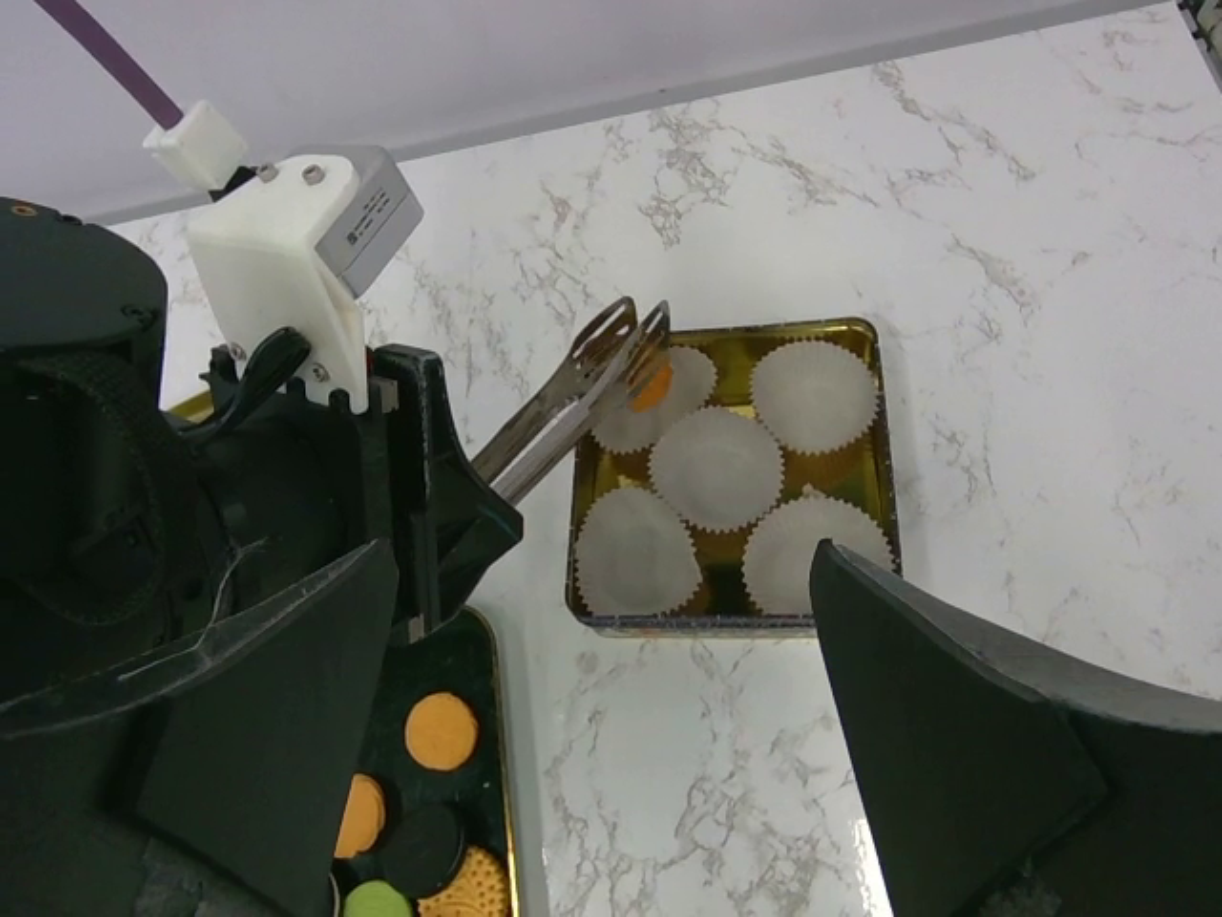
[request] the pleated paper cups at x=716, y=465 how wide
[reply] 7.2 cm
[request] How far off is the marble table at x=993, y=230 from whoever took this picture?
[reply] 47.9 cm
[request] Camera distance of the gold tin at x=869, y=344?
[reply] 42.1 cm
